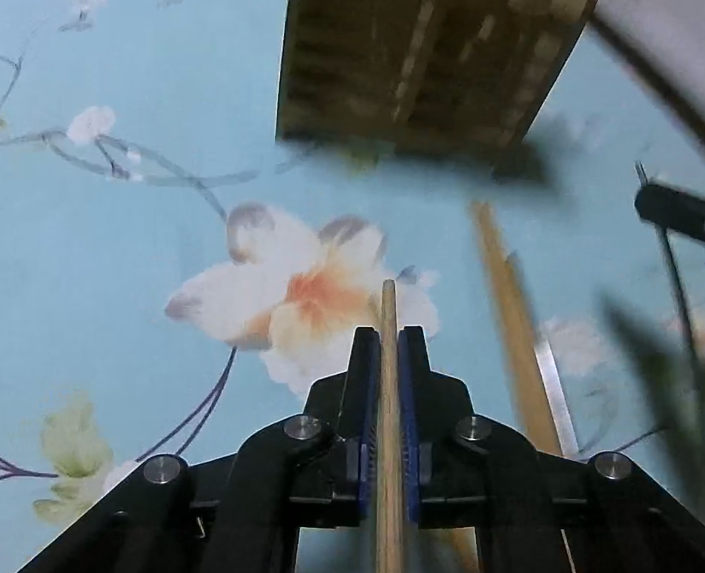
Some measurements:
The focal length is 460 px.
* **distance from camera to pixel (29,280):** 6.6 inches.
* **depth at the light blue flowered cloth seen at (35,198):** 7.5 inches.
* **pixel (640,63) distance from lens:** 18.1 inches.
